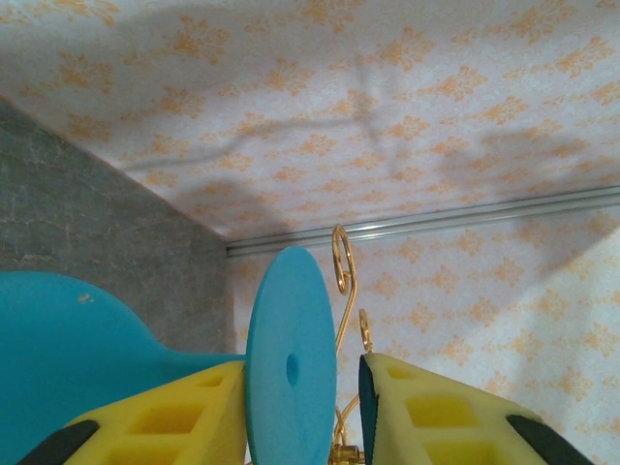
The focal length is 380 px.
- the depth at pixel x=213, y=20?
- About 12.9in.
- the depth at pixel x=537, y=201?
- About 30.1in.
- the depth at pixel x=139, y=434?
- About 2.3in.
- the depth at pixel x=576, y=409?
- About 26.5in.
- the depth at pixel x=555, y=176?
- About 26.9in.
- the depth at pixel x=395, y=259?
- About 32.6in.
